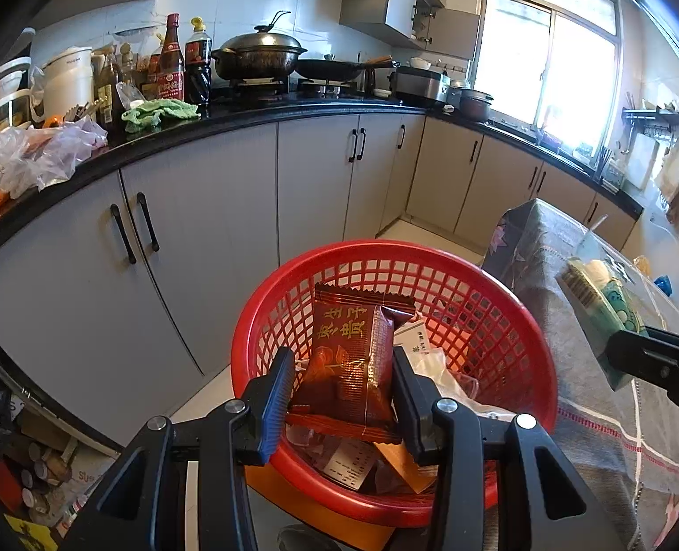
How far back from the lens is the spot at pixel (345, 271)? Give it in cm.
22.7 centimeters
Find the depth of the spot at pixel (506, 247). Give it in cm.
57.0 centimeters
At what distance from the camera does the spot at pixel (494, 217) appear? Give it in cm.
140.4 centimeters
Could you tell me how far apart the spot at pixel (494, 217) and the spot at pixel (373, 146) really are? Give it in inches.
35.3 inches
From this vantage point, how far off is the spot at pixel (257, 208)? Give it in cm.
67.1 centimeters
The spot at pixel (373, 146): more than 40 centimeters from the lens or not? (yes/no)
yes
